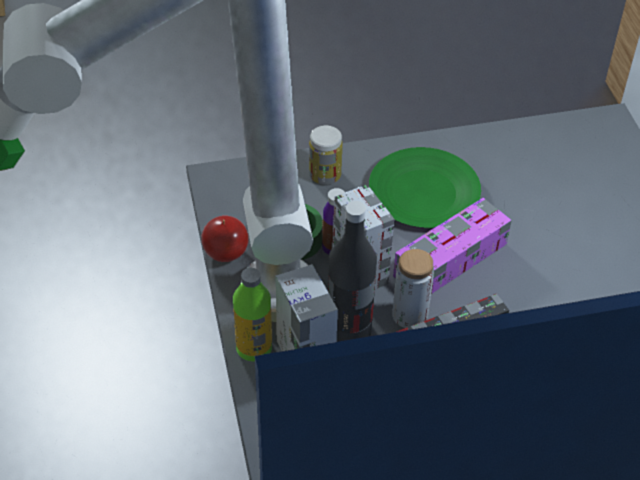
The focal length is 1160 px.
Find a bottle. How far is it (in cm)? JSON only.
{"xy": [353, 276], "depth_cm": 181.4}
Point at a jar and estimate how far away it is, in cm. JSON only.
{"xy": [325, 155], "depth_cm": 214.2}
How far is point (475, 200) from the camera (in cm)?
215.8
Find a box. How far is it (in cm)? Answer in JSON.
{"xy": [462, 241], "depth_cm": 202.8}
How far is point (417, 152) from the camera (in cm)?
224.4
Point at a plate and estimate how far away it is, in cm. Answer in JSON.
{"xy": [424, 185], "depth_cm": 220.4}
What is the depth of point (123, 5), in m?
1.468
